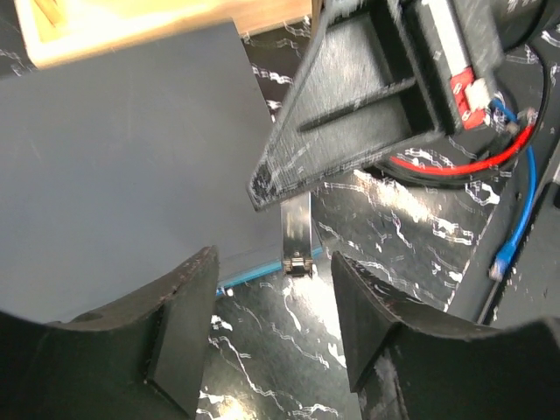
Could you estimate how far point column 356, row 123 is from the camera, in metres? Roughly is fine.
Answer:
About 0.14 metres
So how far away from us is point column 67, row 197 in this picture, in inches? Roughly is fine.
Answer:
About 13 inches
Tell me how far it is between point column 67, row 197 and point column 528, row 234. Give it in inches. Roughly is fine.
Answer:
About 19 inches
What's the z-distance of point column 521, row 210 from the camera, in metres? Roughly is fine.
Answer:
About 0.39 metres
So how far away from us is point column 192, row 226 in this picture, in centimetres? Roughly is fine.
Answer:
About 32 centimetres
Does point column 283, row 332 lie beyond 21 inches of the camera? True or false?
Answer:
False
